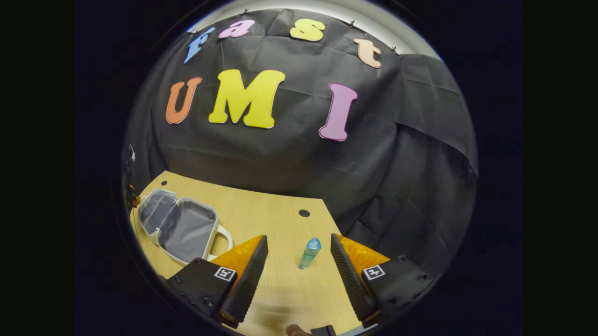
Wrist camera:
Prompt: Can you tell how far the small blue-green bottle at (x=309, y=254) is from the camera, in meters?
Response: 0.322 meters

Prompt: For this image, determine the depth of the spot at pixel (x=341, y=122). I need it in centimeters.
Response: 65.6 centimeters

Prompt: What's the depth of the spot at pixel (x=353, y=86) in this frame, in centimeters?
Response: 60.6 centimeters

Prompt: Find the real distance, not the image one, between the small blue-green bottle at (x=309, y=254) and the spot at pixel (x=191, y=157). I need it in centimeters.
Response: 76.8 centimeters

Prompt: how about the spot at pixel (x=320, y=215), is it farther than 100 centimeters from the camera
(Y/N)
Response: N

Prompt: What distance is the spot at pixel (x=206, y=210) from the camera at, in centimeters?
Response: 44.1 centimeters

